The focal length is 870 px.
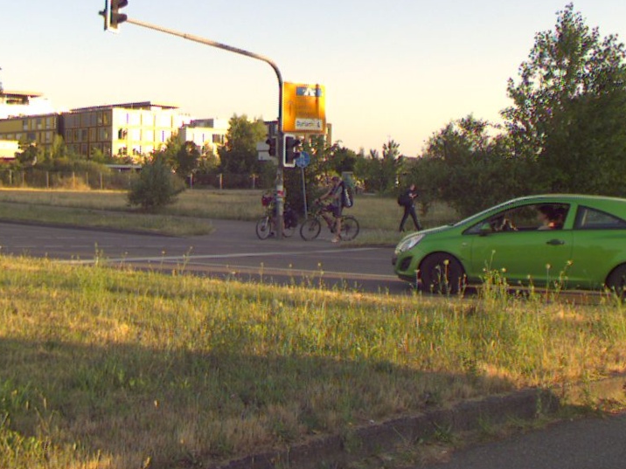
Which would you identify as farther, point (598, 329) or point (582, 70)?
point (582, 70)

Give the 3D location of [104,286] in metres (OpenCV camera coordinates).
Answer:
(-2.45, 0.58, 9.98)

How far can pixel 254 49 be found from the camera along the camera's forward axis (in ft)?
83.1

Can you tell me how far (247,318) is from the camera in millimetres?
7866

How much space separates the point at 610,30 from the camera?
32.1 m

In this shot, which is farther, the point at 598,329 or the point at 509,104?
the point at 509,104

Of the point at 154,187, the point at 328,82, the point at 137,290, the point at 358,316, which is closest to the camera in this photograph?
the point at 358,316

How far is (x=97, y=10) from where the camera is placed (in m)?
20.8

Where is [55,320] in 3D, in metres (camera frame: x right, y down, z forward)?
(-2.35, 0.77, 7.72)

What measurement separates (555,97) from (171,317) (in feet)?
85.3

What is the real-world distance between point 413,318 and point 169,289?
9.50 ft

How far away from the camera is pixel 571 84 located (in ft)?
104

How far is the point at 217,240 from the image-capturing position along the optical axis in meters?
24.6

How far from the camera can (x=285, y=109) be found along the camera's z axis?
2614 centimetres

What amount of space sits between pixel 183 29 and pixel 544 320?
55.1 ft

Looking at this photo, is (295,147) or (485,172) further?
(295,147)

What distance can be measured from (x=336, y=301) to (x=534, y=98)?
25.7 m

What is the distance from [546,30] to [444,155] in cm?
574

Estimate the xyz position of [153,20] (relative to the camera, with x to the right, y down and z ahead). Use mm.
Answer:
(-4212, -5435, 22311)

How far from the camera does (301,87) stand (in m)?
26.5

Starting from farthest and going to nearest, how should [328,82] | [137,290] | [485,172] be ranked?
[485,172], [328,82], [137,290]

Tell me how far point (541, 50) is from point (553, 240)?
21.7m

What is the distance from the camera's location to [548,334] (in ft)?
24.9
